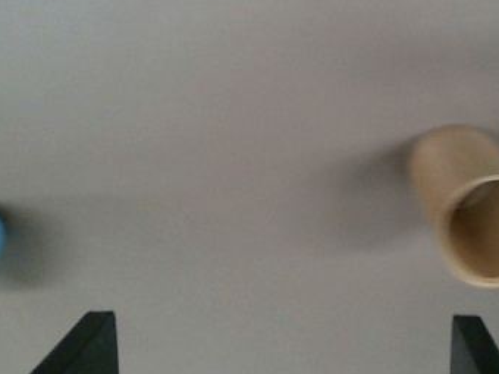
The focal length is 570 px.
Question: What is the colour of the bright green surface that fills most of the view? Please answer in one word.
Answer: Grey

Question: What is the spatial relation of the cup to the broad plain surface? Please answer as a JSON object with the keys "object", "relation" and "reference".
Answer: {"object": "cup", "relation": "on", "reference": "surface"}

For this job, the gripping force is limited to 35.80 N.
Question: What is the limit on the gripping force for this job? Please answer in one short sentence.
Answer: The gripping force is limited to 35.80 N.

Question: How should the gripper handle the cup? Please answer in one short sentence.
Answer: It should grasp the cup gently so that its wall is not crushed.

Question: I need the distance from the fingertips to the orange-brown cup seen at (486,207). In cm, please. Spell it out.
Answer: thirty-five centimetres

